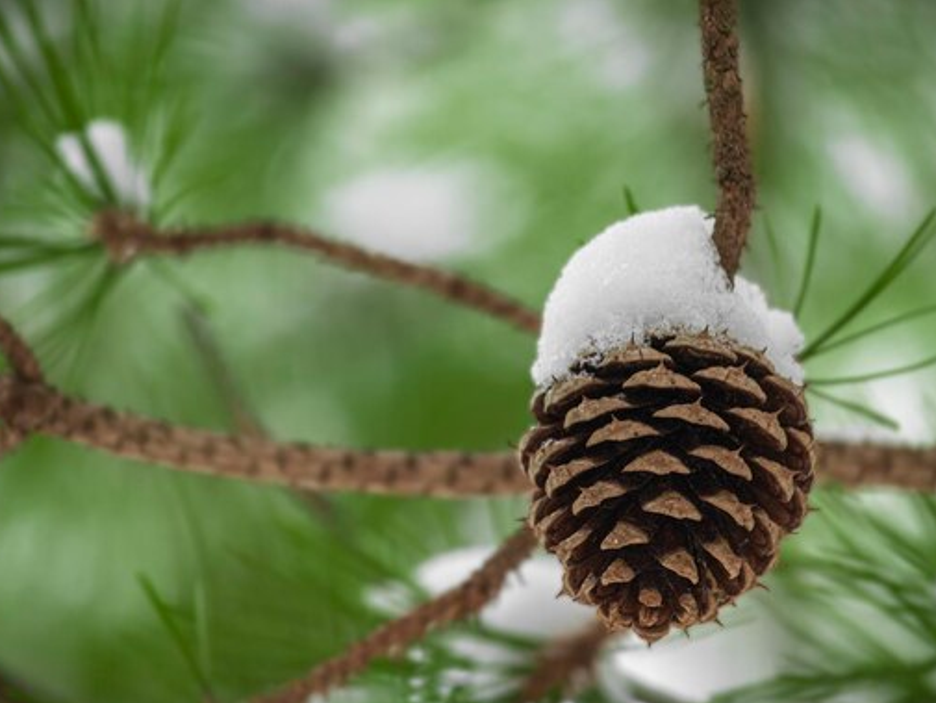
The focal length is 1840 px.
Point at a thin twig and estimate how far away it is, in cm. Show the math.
Position in the image: (328, 249)
Edges: (99, 219), (536, 312)
Apparent size = sqrt((536 - 99)^2 + (312 - 219)^2) = 447 px
Real size ≈ 8.8 cm
Depth = focal length * real size / apparent size = 1840 * 8.8 / 447 = 36.2 cm
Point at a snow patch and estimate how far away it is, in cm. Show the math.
Position in the image: (657, 295)
Edges: (549, 295), (792, 318)
Apparent size = sqrt((792 - 549)^2 + (318 - 295)^2) = 244 px
Real size ≈ 3.9 cm
Depth = focal length * real size / apparent size = 1840 * 3.9 / 244 = 29.4 cm
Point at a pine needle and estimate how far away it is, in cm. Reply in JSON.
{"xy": [907, 318], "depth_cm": 33.5}
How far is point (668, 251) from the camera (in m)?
0.292
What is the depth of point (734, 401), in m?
0.281
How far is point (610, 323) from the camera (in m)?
0.292
